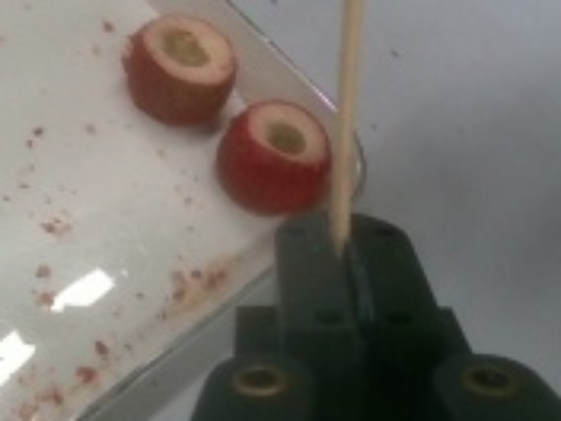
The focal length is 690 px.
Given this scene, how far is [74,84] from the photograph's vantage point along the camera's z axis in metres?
0.19

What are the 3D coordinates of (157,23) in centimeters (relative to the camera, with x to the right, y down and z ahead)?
(-3.3, -5.1, 18.8)

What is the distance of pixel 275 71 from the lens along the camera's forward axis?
20.4cm

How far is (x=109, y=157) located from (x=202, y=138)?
0.093 ft

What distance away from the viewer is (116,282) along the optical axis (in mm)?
158

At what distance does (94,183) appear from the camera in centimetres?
17.1

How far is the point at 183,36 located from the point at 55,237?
67mm

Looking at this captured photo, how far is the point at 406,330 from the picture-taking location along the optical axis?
7.7 cm

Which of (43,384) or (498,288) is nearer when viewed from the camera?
(43,384)

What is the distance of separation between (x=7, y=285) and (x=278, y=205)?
0.07 meters

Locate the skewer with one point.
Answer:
(355, 20)

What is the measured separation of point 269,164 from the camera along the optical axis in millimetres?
175

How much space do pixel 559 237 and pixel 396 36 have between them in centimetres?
9.7

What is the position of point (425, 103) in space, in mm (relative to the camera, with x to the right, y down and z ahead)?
(52, -38, 251)

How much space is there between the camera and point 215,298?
0.17 metres

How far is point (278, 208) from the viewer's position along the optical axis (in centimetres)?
18.5

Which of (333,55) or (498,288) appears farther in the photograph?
(333,55)

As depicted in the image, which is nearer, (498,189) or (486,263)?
(486,263)
